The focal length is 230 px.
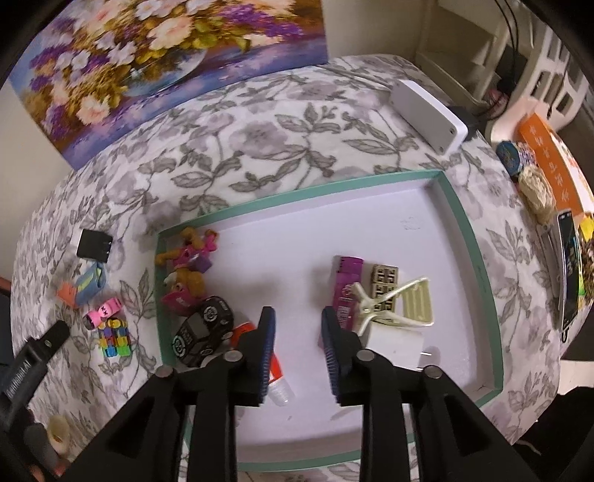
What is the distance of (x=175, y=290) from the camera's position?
171 mm

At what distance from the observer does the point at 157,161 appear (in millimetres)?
252

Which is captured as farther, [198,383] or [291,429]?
[291,429]

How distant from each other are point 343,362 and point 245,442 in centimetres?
17.1

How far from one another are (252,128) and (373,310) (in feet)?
0.837

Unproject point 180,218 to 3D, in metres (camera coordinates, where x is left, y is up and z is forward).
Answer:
(0.128, 0.040, 0.229)

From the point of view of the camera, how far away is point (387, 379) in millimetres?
63

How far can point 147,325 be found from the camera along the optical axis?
0.199 m

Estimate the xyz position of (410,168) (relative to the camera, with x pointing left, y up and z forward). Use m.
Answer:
(-0.130, 0.099, 0.222)

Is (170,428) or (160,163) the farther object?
(160,163)

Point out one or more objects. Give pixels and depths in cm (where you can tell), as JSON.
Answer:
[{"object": "floral-clothed table", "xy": [260, 130], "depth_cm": 25.5}, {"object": "flower painting", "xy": [156, 63]}]

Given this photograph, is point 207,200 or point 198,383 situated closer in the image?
point 198,383

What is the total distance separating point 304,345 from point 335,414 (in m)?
0.071

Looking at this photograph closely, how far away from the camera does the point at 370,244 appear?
0.199 metres

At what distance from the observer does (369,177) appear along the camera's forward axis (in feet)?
0.616

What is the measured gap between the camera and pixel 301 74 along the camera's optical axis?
0.291 metres

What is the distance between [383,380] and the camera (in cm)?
6.3

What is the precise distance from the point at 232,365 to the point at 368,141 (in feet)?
0.858
